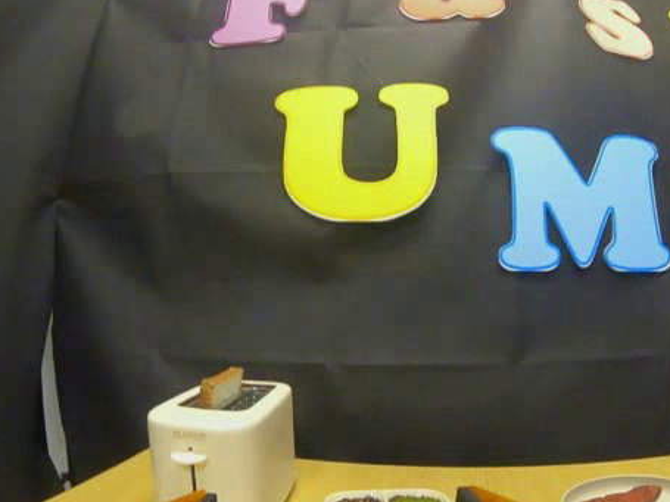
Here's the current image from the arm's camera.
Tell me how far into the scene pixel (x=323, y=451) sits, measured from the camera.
Approx. 746 millimetres

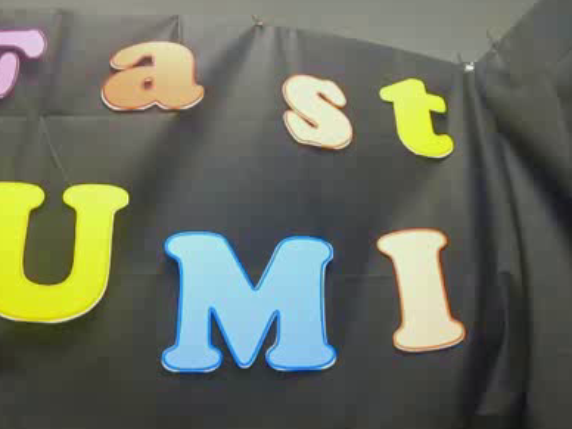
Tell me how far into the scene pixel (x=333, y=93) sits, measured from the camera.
Approx. 1164 millimetres

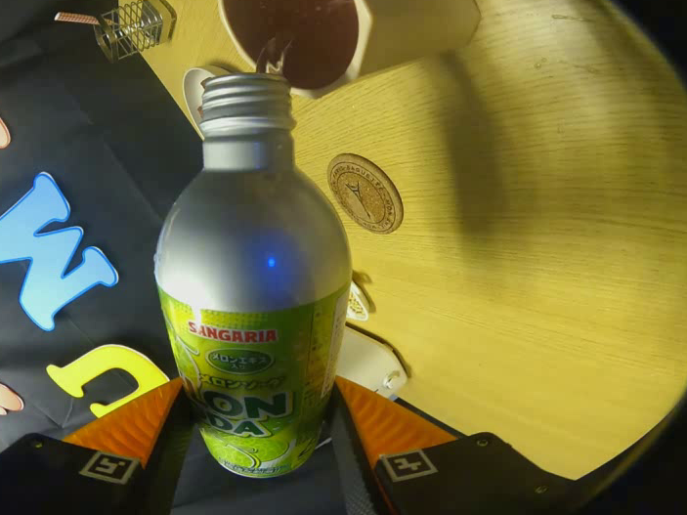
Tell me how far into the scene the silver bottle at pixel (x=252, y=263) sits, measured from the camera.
Approx. 77 millimetres

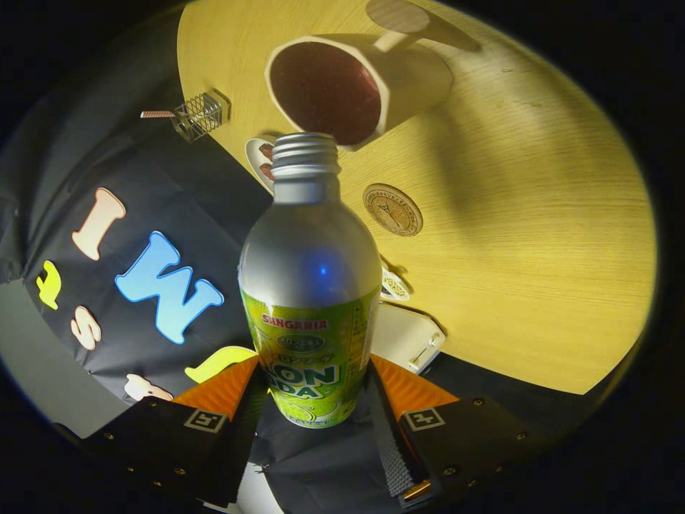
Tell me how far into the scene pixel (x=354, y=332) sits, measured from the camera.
Approx. 93 millimetres

